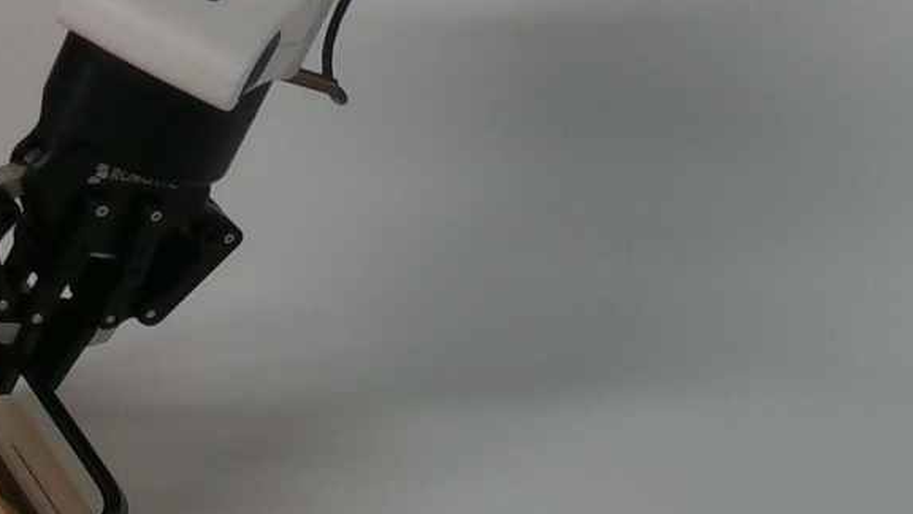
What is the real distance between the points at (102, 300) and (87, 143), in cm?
8.9
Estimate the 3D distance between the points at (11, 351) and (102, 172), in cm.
9.4
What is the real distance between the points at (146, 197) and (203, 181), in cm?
3.6
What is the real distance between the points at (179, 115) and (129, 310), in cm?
11.8
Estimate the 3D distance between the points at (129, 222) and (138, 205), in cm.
0.9
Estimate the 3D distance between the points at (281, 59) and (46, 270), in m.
0.134
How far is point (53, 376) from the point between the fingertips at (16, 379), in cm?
1.6
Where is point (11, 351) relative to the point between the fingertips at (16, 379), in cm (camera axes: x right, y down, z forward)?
0.8, -1.2, -2.2
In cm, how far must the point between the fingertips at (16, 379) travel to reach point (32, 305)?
5.5
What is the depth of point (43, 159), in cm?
53.6
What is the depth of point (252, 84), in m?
0.555
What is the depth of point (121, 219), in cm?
57.5
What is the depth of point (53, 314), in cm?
61.0
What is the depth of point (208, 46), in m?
0.468
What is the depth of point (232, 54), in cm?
47.1
